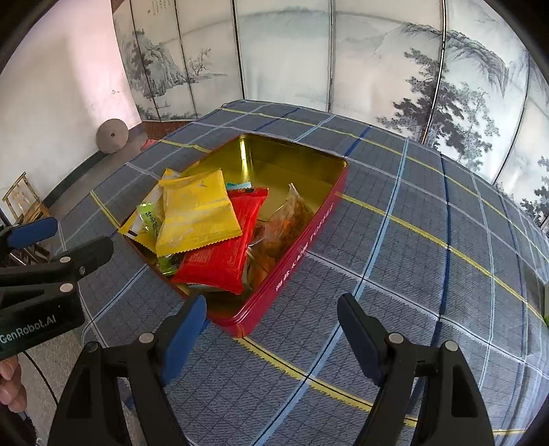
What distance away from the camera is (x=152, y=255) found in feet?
0.589

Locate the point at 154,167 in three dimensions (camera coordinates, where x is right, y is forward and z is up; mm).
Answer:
(-229, 356, 137)

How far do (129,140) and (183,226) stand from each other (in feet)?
9.985

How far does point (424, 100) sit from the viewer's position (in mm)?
565

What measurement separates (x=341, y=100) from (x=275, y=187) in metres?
0.866

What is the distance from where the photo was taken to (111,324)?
0.546 feet

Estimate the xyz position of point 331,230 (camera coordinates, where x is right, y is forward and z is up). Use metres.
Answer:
(0.071, 0.238, 0.008)

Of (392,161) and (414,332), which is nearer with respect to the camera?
(414,332)

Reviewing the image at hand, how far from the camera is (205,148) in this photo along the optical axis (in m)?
0.384

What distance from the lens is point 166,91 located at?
1.234m

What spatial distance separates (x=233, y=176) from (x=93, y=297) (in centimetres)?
26.8

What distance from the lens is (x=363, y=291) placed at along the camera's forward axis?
0.618 feet

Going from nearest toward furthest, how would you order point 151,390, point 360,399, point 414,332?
point 151,390 < point 360,399 < point 414,332

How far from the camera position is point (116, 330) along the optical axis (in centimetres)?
16.3

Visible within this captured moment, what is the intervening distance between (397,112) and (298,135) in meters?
0.678

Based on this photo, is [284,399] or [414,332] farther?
[414,332]

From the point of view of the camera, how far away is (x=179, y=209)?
170mm

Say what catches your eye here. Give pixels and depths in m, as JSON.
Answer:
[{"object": "red tin", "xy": [302, 240], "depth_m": 0.173}]
